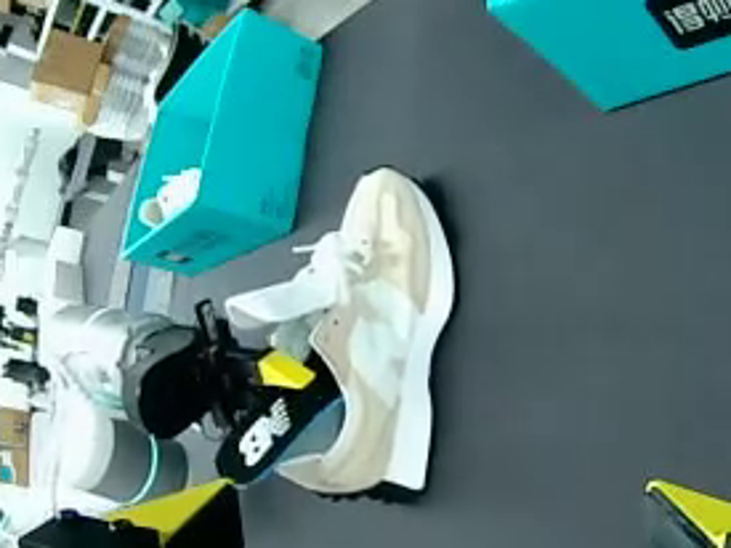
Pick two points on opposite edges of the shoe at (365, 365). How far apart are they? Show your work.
Physical size: about 21.6 cm
Opposite edges: (324, 237), (404, 488)
Size in pixels = sqrt((404 - 324)^2 + (488 - 237)^2) = 263 px
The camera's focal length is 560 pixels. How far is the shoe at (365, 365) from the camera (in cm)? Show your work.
Depth = focal length * physical size / size in pixels = 560 * 21.6 / 263 = 46.0 cm
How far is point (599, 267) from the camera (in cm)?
37.8
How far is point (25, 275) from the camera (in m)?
3.330
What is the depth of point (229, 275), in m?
0.809
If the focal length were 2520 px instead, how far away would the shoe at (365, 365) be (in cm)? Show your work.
Depth = focal length * physical size / size in pixels = 2520 * 21.6 / 263 = 207.0 cm
